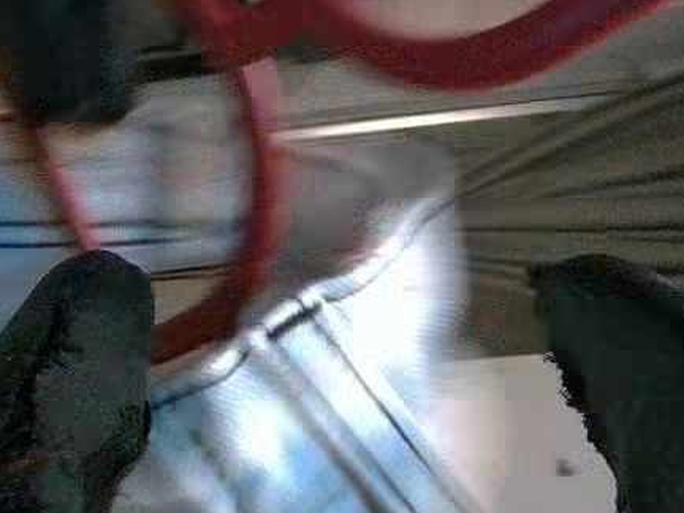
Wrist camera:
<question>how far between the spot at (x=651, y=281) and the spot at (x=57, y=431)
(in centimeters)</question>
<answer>Close to 7.3 cm.</answer>
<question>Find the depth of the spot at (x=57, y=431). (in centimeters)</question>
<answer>6.7 cm or so.</answer>
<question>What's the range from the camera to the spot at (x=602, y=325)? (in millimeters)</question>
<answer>Maybe 89 mm.</answer>
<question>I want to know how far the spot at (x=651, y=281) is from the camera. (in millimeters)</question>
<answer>Roughly 84 mm from the viewpoint.</answer>
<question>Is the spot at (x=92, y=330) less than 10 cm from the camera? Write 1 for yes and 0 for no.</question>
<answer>1</answer>
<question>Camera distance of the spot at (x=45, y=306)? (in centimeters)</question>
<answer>Estimated at 7.4 cm.</answer>
